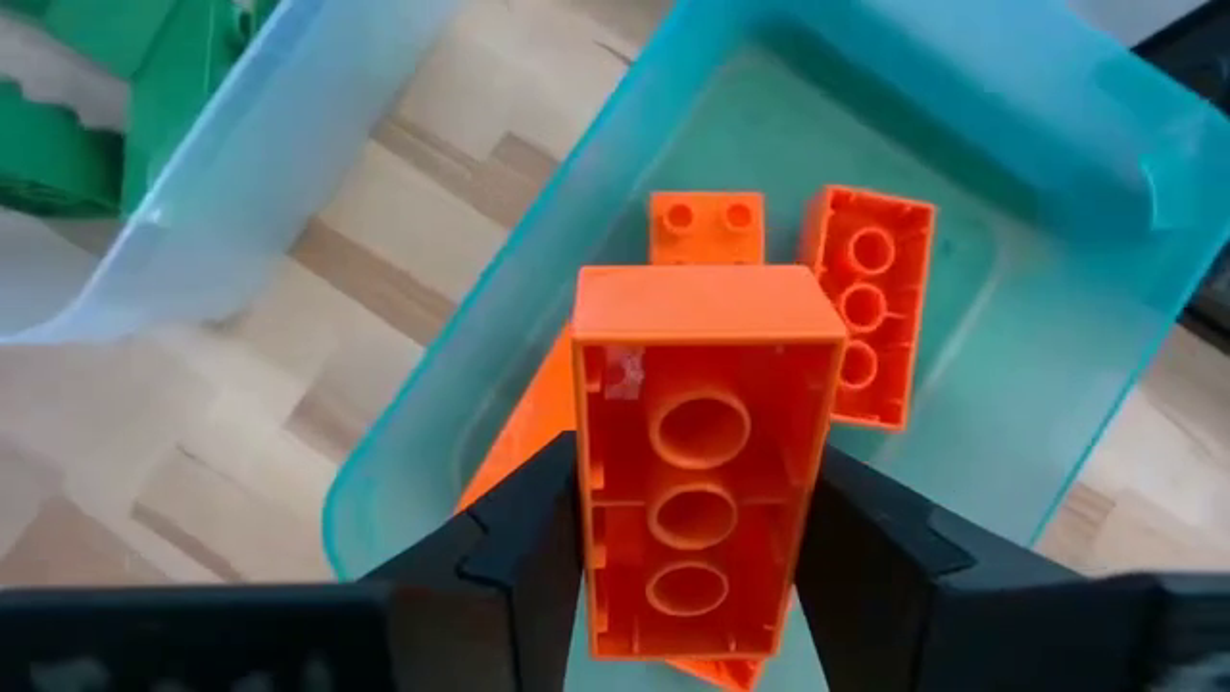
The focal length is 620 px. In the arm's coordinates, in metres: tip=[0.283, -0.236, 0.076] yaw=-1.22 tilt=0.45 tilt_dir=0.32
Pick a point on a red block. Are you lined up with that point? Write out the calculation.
Red block: pixel (706, 471)
Spot straight below the gripper: (685, 453)
Gap right in the picture: about 0.001 m
Gap up in the picture: about 0.000 m
Picture right, in the arm's axes = (cos(yaw), sin(yaw)) = (cos(-1.22), sin(-1.22)) = (0.344, -0.939)
Picture up, in the arm's axes = (-sin(yaw), cos(yaw)) = (0.939, 0.344)
Move = gap right * picture right + gap up * picture up = 0.001 * (0.344, -0.939) + 0.000 * (0.939, 0.344) = (0.000, -0.001) m
Target = tip + move = (0.283, -0.236) + (0.000, -0.001) = (0.283, -0.237) m
Length of the move = sqrt(0.000^2 + (-0.001)^2) = 0.001 m
Lined up (within 0.02 m)? 0.001 < 0.02, so yes
